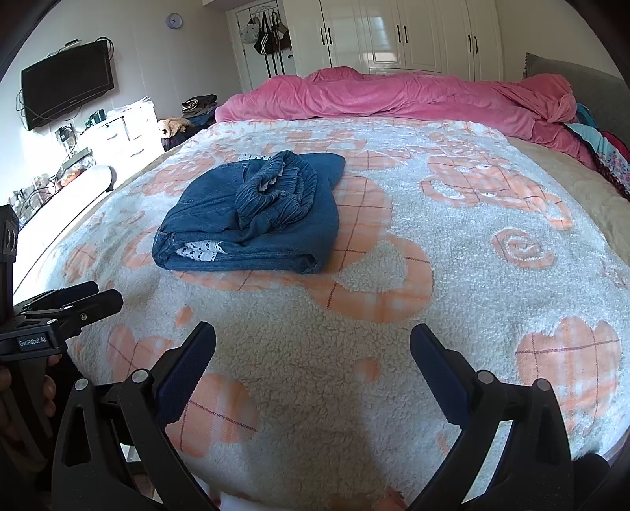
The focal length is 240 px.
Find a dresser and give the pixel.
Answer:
(117, 138)

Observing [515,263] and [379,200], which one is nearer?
[515,263]

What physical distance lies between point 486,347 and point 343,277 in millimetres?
119

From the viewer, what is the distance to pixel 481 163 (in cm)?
32.0

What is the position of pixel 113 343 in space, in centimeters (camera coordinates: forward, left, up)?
(16.8, 19.8, -8.4)

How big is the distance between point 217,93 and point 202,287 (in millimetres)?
3124

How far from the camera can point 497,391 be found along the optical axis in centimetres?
5.2

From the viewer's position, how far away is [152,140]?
4.208ft

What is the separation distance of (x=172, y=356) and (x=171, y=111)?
8.293 feet

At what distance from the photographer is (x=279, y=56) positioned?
2.357 meters

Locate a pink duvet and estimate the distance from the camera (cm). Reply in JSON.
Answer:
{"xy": [414, 98], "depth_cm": 61.9}

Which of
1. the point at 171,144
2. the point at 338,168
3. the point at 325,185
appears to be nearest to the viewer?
the point at 325,185

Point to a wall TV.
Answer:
[66,83]

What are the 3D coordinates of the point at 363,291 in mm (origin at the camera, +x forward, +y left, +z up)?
(173, -36, -24)

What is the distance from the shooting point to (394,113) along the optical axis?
0.673 meters

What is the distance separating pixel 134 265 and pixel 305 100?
2.468 ft

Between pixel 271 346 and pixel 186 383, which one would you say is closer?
pixel 186 383

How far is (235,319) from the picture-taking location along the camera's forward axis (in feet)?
0.558

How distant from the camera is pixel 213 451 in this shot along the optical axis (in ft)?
0.349

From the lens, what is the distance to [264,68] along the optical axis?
2.519m
